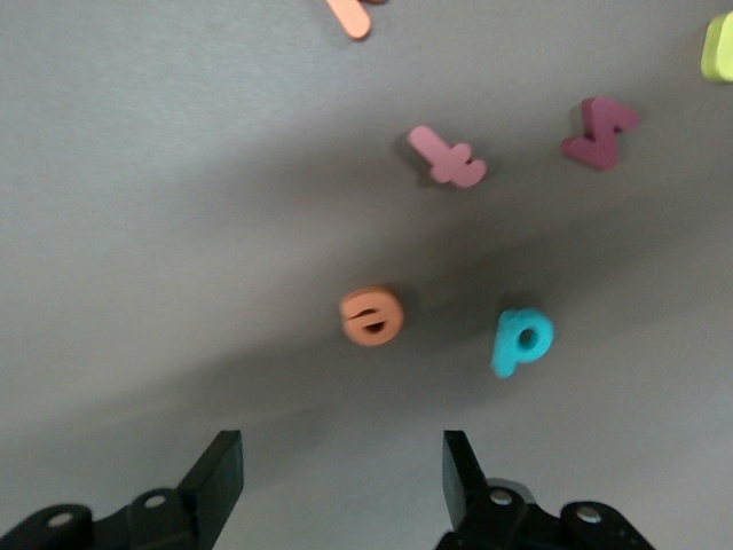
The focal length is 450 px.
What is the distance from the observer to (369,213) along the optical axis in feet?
0.606

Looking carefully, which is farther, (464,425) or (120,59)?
(464,425)

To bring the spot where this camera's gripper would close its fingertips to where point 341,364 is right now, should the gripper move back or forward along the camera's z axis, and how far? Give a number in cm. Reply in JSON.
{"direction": "forward", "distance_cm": 4.3}

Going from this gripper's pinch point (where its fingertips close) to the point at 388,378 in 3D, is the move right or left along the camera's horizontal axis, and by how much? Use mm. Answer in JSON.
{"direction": "right", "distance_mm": 19}

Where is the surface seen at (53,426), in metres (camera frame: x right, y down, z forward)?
(-0.145, 0.067, 0.201)

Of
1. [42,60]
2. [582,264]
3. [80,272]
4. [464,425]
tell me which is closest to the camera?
[42,60]

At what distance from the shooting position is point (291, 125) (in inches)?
6.68

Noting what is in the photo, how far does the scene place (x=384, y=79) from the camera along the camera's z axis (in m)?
0.168

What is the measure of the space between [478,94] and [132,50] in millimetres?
128

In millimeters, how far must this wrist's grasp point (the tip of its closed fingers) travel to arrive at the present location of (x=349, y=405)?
50

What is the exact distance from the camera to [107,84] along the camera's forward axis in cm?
15.8

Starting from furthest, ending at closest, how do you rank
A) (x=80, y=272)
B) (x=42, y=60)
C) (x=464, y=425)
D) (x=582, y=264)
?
(x=464, y=425) → (x=582, y=264) → (x=80, y=272) → (x=42, y=60)

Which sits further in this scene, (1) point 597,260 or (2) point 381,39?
(1) point 597,260

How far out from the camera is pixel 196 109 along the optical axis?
16.4 cm

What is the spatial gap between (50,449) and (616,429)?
28.4 cm

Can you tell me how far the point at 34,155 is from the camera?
16.3 cm

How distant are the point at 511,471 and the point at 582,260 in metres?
0.121

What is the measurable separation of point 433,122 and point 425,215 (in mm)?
38

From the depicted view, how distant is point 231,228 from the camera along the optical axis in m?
0.180

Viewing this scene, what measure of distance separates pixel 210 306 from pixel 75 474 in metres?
0.111

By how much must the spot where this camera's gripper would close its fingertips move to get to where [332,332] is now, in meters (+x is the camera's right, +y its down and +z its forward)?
(-0.007, -0.038, 0.037)

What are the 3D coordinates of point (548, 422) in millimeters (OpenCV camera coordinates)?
(94, 75, 232)

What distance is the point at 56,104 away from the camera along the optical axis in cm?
15.8

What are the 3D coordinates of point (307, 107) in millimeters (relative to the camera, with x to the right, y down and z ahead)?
(-24, -66, 168)

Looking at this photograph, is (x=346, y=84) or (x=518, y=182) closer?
(x=346, y=84)

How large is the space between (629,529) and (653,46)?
0.176 meters

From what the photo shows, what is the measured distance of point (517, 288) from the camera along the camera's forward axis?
204mm
